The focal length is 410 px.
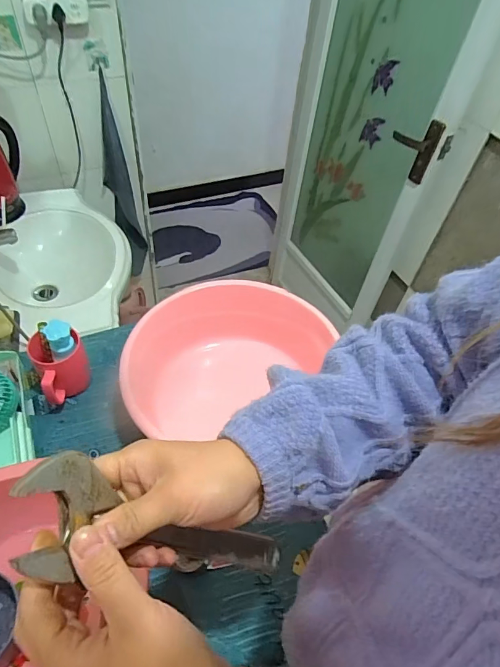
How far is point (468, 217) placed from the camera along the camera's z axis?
3.788 feet

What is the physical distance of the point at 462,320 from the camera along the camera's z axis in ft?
0.967

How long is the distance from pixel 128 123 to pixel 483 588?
1.388 metres

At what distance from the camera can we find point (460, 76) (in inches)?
38.15

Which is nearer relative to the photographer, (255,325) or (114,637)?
(114,637)

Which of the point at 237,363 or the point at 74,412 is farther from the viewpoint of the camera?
the point at 237,363

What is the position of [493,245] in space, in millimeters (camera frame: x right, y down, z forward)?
(633, -220, 1175)

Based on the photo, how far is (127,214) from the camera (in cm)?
142.7

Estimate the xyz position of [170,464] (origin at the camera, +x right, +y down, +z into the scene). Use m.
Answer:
(-0.050, 0.081, 0.242)

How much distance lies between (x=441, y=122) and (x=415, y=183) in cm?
15.4

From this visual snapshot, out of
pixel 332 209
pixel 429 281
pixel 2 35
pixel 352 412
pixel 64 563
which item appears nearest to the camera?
pixel 64 563

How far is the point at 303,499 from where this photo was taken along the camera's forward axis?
0.269 m

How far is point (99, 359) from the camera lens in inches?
28.50

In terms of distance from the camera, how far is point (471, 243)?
3.935ft

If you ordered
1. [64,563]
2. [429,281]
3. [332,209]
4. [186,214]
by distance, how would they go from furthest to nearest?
[186,214] → [332,209] → [429,281] → [64,563]

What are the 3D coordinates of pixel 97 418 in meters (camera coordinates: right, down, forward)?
(-0.256, 0.145, 0.655)

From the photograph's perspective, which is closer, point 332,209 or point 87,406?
point 87,406

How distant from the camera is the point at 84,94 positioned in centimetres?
114.9

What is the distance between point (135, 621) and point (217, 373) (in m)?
0.551

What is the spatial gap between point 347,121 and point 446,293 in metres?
1.207

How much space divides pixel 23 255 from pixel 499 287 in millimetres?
1063

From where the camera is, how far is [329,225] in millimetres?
1534

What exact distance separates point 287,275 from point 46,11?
1.167 m
